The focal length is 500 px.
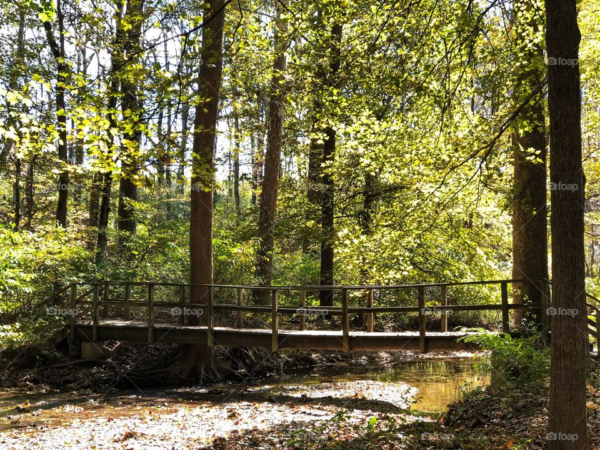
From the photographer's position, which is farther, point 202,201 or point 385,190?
point 385,190

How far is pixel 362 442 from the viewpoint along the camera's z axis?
6.67 metres

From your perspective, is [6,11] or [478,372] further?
[6,11]

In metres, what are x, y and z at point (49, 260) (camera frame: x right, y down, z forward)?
(-6.86, 0.98, 13.77)

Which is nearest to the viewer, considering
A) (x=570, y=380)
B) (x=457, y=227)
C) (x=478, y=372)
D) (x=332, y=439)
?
(x=570, y=380)

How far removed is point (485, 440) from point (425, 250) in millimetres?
10160

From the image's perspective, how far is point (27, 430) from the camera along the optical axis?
7.70 m

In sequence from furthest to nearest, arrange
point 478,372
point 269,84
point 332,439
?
point 269,84 → point 478,372 → point 332,439

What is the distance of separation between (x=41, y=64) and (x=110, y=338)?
33.6ft

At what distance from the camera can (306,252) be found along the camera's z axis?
21.2 m

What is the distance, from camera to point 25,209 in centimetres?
2181

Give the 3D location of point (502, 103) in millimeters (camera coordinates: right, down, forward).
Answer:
(3767, -2265, 9359)

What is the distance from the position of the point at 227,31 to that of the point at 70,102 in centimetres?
235

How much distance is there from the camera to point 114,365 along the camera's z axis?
520 inches

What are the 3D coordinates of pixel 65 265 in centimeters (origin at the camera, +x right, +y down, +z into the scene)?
(-669, 117, 1432)

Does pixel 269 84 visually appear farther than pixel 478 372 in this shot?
Yes

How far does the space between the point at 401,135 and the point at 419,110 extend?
1307 millimetres

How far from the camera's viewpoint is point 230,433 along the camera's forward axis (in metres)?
7.65

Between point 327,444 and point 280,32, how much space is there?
654cm

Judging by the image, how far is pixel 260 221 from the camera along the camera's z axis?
1702 cm

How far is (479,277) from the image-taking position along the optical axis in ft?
50.7

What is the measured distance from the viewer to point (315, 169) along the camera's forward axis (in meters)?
18.4

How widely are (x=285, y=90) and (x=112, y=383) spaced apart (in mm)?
9651
